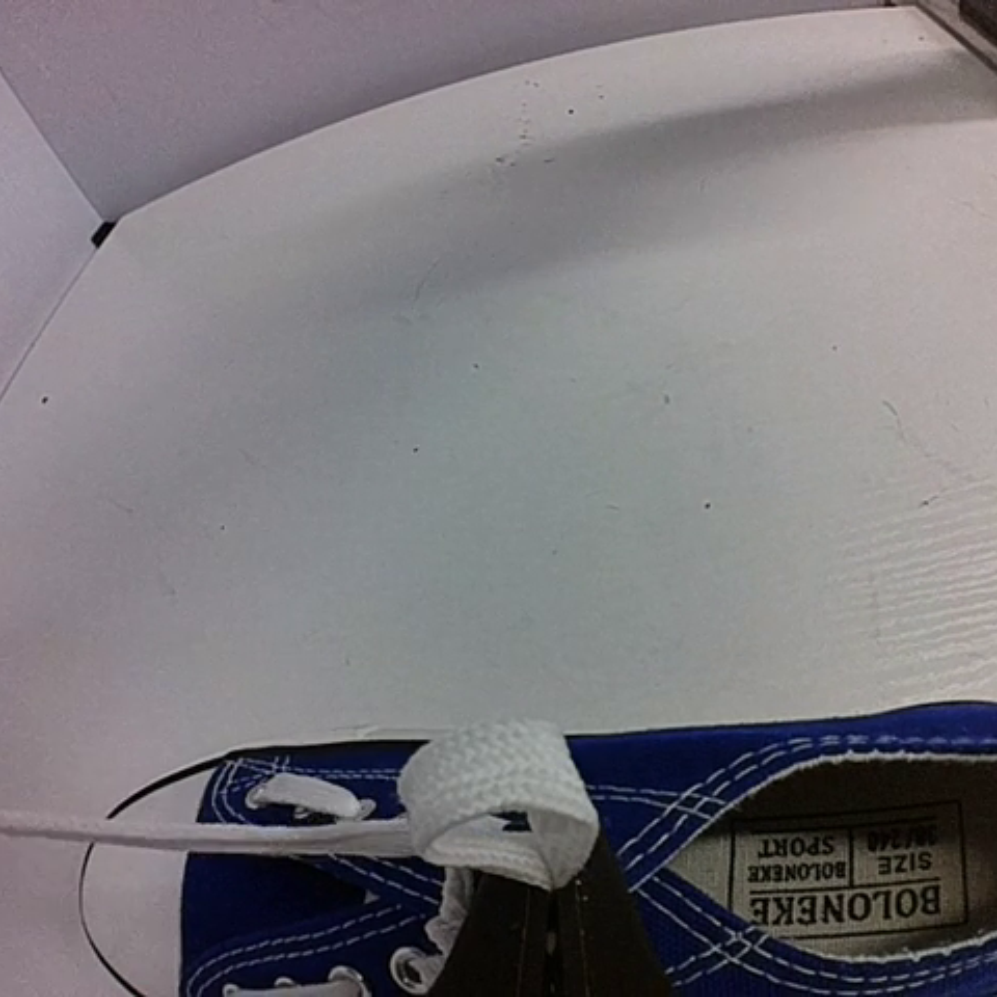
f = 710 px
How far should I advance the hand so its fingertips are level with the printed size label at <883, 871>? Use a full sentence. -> The along-axis distance from the fingertips to the printed size label at <883, 871> works out to 1.2cm.
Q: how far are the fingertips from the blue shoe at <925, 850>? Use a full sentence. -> The distance from the fingertips to the blue shoe at <925, 850> is 8.1cm.
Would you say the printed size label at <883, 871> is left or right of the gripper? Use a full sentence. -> Relative to the gripper, the printed size label at <883, 871> is on the right.
